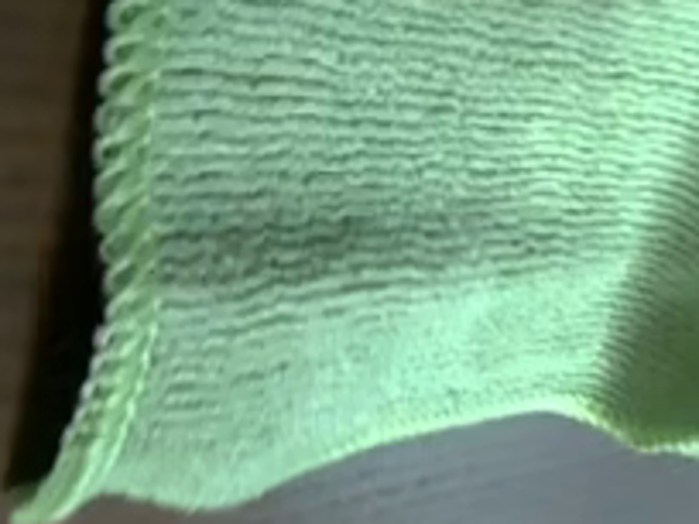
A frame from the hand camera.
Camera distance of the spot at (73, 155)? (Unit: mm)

104 millimeters, roughly.

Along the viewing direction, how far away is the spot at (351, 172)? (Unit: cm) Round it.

That's 12 centimeters.

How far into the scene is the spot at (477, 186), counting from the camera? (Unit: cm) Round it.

It's 14 centimeters away.

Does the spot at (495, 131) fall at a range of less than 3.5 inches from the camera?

no

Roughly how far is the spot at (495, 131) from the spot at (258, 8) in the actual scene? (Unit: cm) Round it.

I get 4 centimeters.

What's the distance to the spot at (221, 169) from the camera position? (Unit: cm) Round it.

It's about 11 centimeters away.

